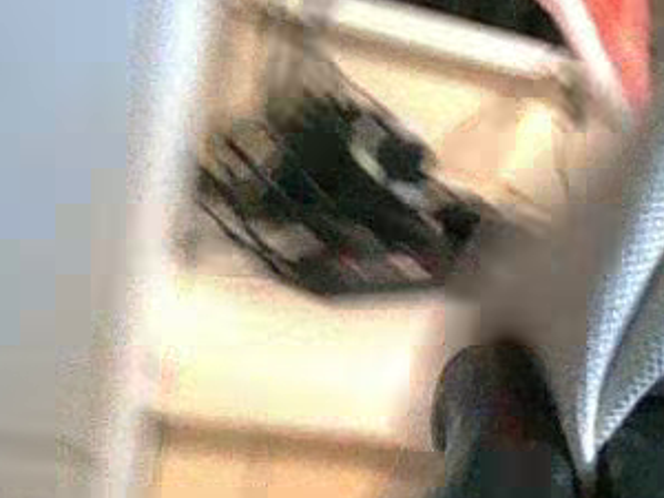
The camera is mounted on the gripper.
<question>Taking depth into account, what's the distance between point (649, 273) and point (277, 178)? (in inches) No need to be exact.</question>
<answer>29</answer>
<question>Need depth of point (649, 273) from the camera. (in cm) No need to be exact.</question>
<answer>8</answer>
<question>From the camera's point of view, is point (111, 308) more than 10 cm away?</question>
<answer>Yes</answer>
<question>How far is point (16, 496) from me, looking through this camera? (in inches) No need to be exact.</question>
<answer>10</answer>
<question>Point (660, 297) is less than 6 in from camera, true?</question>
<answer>Yes</answer>
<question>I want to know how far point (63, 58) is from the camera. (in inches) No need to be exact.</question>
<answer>9</answer>
